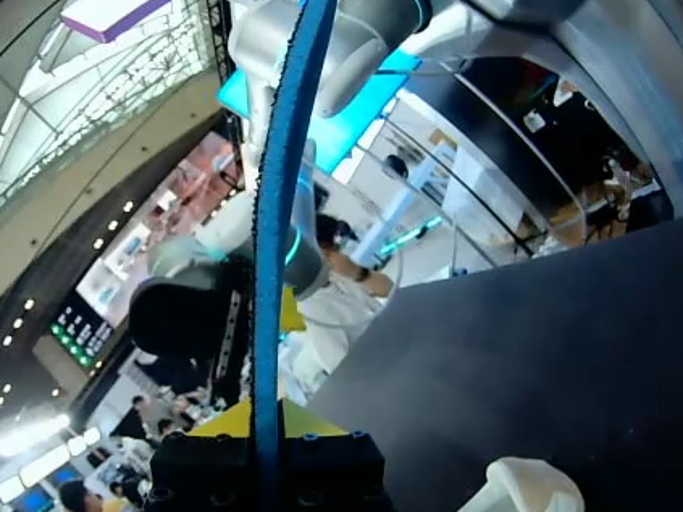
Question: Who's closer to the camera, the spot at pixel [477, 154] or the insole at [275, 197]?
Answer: insole at [275, 197]

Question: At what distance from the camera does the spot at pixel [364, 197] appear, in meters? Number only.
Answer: 4.888

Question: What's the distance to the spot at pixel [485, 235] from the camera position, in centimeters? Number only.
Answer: 209.4

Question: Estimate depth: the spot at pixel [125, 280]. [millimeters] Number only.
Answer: 5911

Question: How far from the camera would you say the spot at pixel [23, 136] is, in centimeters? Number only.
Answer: 329.3

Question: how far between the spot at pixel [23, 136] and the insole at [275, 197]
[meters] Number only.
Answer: 6.033

